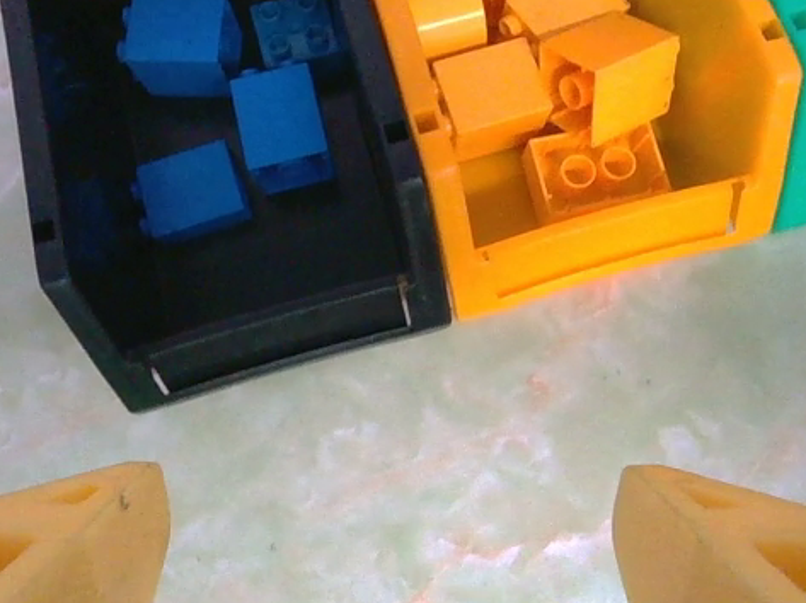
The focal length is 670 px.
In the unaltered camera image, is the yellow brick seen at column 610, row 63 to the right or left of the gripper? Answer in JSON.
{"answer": "right"}
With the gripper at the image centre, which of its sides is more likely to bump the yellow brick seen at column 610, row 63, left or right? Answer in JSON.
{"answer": "right"}
